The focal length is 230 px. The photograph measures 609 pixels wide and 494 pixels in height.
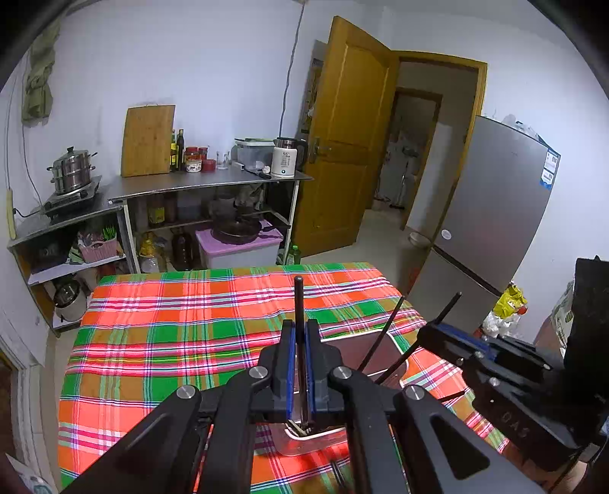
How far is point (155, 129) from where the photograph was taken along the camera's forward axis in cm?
100.7

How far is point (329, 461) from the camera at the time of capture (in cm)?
23.3

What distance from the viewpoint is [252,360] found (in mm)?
344

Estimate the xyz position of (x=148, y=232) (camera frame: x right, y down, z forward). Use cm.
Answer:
(-99.9, -21.5, 127.6)

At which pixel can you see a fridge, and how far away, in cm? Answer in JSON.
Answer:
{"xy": [495, 228], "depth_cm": 82.6}

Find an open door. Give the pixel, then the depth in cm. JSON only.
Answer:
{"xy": [350, 152], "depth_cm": 163.5}

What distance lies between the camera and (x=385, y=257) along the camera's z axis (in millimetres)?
2285

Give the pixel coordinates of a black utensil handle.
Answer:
[299, 300]

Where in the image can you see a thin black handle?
[449,306]

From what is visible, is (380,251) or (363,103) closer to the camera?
(363,103)

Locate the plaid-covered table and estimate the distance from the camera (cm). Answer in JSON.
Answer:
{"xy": [171, 323], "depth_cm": 37.4}

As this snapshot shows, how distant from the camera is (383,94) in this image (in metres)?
1.465

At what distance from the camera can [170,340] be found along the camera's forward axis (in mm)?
338

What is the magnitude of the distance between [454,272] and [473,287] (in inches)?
5.43

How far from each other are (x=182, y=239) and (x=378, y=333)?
151.2 centimetres

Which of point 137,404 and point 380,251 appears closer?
point 137,404

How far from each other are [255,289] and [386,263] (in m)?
1.906

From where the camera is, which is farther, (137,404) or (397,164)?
(397,164)

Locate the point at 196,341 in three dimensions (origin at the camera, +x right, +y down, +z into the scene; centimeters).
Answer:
(-17.8, 12.8, 35.1)

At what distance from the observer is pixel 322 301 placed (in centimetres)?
50.9

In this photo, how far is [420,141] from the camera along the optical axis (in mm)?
2859

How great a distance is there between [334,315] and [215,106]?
1.489m
